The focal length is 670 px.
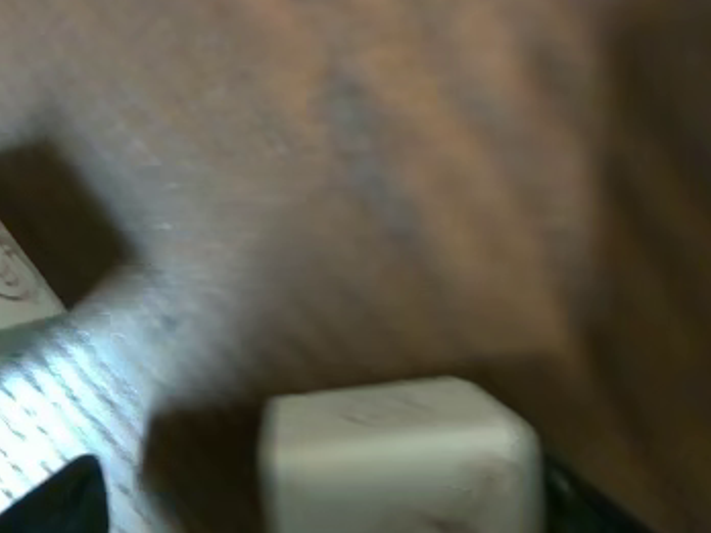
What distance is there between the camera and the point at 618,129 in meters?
0.110

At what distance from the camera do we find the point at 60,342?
0.338ft

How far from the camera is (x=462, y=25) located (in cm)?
10.8

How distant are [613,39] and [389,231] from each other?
48 mm

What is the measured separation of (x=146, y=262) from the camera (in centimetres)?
10.4

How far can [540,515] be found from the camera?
8.4cm

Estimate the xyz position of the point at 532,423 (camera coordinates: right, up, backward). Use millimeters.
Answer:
(29, -26, -111)

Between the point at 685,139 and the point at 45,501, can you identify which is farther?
the point at 685,139

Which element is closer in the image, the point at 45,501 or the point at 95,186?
the point at 45,501

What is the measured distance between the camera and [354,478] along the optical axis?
78mm

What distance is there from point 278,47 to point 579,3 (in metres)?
0.049

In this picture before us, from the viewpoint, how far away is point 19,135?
102 mm

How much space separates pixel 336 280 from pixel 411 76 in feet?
0.114

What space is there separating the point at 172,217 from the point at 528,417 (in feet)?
0.217

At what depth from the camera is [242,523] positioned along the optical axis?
0.106 m

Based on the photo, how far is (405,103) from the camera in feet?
0.352

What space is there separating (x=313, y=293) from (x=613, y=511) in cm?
5.2

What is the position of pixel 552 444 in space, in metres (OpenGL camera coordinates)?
(0.032, -0.029, -0.111)

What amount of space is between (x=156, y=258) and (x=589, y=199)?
7.0 cm

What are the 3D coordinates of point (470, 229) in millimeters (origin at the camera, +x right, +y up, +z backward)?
(18, 6, -109)

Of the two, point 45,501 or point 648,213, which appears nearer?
point 45,501
